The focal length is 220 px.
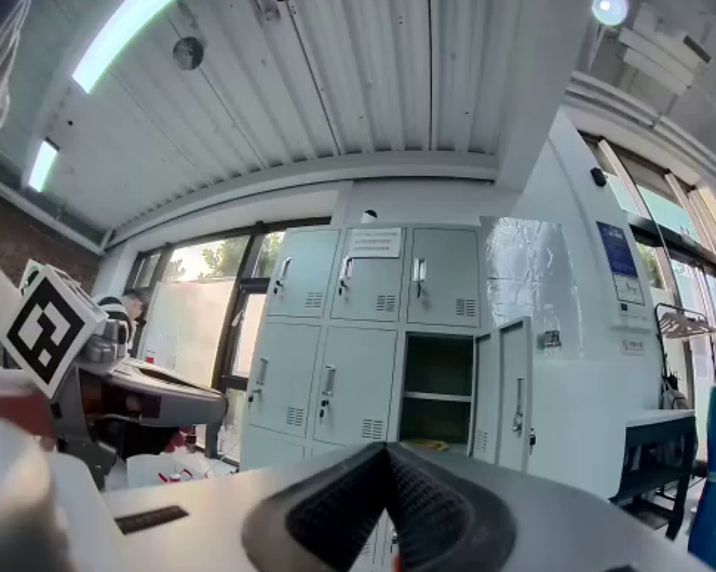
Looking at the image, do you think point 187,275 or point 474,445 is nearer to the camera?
point 474,445

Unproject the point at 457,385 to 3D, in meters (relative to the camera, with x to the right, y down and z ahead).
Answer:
(0.481, 0.475, 0.942)

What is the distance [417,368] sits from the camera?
3.369 feet

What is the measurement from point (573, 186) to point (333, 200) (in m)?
1.90

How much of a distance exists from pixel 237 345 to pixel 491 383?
1.77 m

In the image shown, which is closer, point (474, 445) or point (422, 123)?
point (474, 445)

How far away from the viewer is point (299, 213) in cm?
198.0

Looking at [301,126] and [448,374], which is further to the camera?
[301,126]

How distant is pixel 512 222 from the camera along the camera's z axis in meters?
0.86

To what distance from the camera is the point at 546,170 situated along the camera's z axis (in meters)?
1.40

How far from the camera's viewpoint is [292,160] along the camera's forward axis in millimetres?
1792

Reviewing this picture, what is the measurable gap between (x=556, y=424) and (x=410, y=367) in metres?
0.80

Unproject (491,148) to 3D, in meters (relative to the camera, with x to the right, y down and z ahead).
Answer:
(0.934, -1.060, 1.391)

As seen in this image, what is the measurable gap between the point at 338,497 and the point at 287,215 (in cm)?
217.4

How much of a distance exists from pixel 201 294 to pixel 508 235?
2.44 metres

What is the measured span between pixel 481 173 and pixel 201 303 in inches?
101.14

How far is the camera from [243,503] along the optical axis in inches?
1.44

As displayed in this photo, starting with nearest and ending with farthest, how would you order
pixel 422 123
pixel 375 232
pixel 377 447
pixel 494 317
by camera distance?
1. pixel 377 447
2. pixel 494 317
3. pixel 375 232
4. pixel 422 123

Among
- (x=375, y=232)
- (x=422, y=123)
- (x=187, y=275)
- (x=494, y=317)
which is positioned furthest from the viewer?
(x=187, y=275)

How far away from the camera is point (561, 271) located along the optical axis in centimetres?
72.8

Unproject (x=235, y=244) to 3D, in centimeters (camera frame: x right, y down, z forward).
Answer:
(-120.5, -43.3, 215.2)

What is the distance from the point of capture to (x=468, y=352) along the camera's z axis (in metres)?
0.98

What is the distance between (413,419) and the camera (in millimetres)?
928
